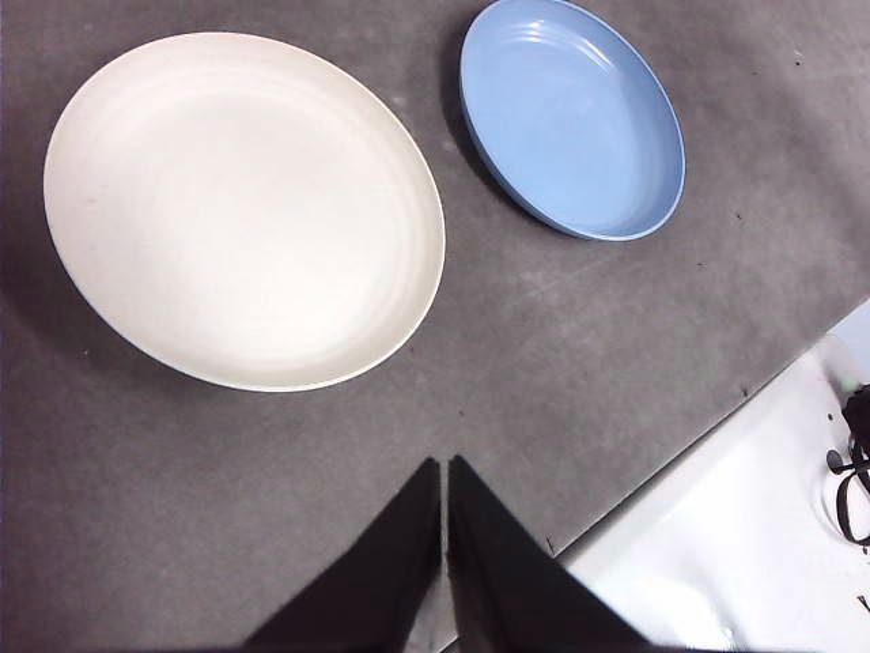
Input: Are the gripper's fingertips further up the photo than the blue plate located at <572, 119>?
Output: no
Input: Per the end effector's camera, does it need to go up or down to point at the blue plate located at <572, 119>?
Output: up
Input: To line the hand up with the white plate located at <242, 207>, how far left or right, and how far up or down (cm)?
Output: left: 11.1, up: 1.4
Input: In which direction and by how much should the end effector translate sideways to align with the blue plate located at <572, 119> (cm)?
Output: right: 9.8
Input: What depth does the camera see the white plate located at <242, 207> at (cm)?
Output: 33.7
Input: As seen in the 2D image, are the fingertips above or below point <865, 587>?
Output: above
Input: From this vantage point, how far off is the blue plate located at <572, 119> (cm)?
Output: 47.9
